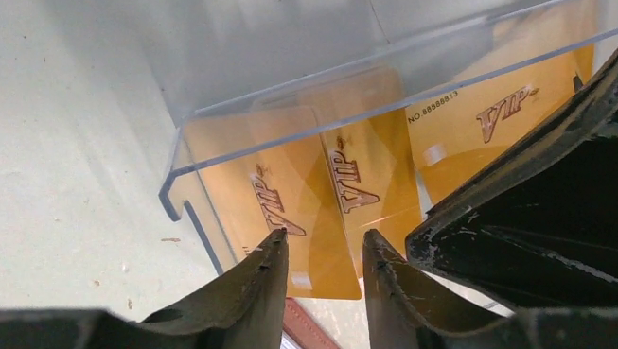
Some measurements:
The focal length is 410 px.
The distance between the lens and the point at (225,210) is 6.7 inches.
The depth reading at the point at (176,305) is 3.1 inches.
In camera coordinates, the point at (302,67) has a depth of 6.4 inches.
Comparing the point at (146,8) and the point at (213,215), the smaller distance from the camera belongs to the point at (146,8).
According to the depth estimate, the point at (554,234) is 4.1 inches from the camera.
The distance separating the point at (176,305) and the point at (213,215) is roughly 3.8 inches.
